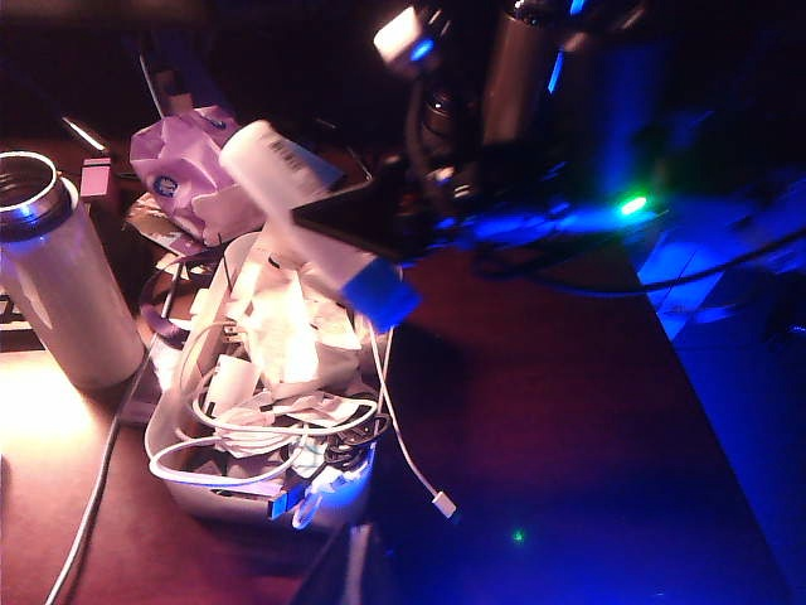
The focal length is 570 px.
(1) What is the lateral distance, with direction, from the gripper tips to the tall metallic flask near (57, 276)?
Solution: left: 230 mm
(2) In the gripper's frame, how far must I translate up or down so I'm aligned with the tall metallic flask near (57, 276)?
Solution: down: 89 mm
